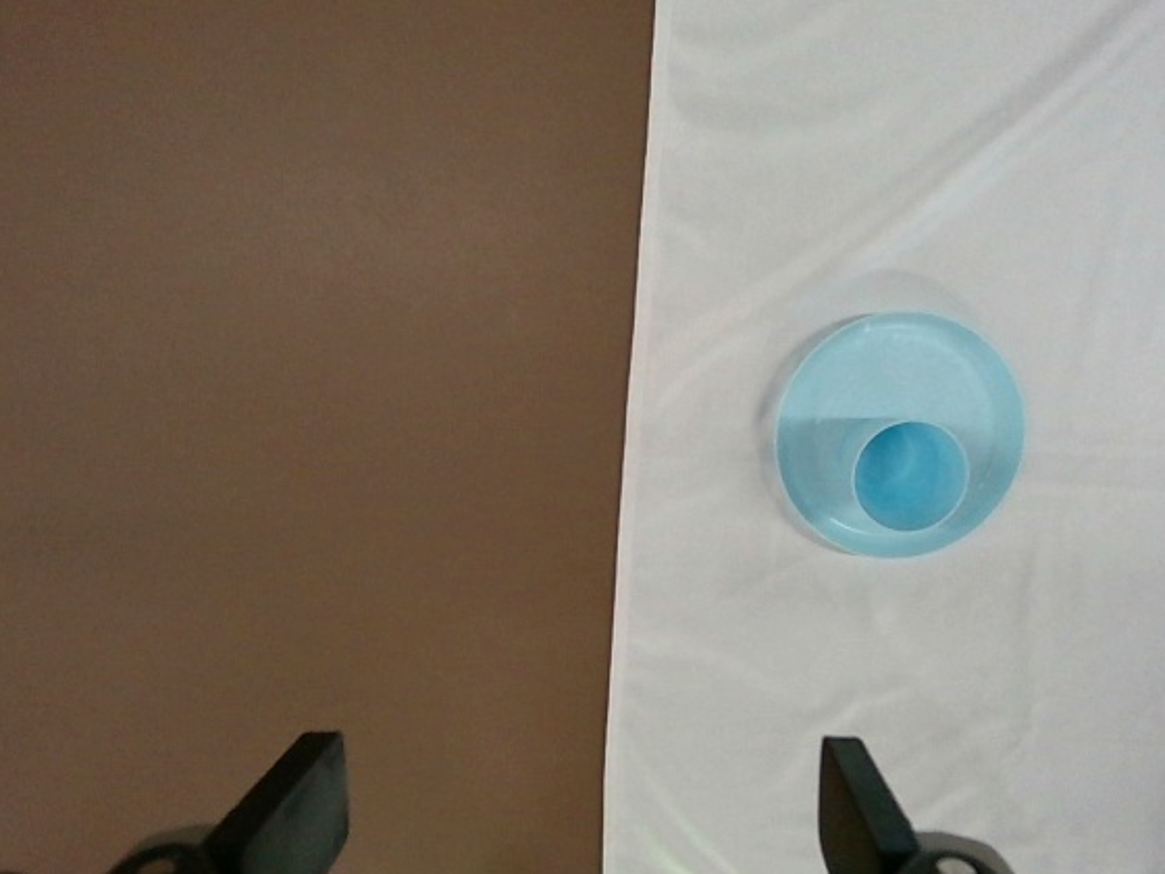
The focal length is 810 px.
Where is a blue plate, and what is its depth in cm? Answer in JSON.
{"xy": [891, 365], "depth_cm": 59.9}
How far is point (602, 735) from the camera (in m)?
0.665
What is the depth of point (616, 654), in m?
0.652
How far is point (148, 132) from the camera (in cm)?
58.3
